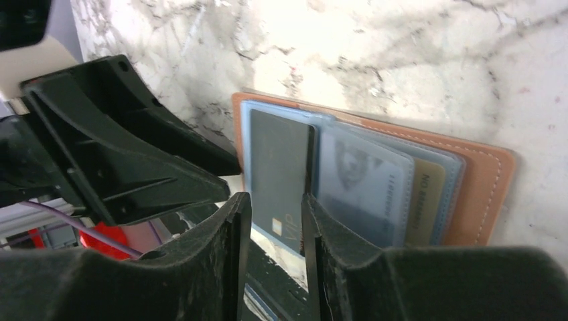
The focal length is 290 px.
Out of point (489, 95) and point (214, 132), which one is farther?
point (214, 132)

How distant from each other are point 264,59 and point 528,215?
14.8cm

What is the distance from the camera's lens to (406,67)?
11.6 cm

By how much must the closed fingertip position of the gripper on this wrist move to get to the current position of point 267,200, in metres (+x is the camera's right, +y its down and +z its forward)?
(-0.007, 0.007, 0.048)

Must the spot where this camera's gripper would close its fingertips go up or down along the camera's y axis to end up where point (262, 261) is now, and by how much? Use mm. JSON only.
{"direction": "down", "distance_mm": 66}

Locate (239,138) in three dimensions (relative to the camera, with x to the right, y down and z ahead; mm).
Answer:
(-34, -18, 217)

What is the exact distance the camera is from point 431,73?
110mm

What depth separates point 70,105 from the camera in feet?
0.522

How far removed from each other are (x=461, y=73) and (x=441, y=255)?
0.093 metres

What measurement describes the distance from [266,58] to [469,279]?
0.166 meters

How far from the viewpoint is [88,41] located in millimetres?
488

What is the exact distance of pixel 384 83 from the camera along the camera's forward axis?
125 millimetres

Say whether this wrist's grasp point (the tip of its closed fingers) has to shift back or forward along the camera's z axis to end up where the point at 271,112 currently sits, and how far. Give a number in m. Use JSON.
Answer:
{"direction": "forward", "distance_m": 0.023}

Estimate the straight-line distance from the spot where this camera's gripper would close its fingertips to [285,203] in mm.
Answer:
37

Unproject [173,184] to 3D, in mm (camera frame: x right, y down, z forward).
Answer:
(-73, 15, 187)

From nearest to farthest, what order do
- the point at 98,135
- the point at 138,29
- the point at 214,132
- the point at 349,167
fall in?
1. the point at 349,167
2. the point at 98,135
3. the point at 214,132
4. the point at 138,29

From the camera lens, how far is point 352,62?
0.134m

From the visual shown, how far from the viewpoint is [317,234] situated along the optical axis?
0.300ft

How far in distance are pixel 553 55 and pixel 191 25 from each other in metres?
0.225

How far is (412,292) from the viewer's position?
3.0 centimetres

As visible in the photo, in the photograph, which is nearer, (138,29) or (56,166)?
(56,166)

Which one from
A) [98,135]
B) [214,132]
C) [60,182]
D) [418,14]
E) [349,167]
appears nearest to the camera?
[418,14]

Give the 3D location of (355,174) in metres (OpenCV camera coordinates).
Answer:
(0.034, 0.006, 0.141)

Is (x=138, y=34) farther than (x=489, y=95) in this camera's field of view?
Yes

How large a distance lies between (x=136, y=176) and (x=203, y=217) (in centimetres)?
14.1

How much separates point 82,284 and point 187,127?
0.192 m

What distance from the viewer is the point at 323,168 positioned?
0.155m
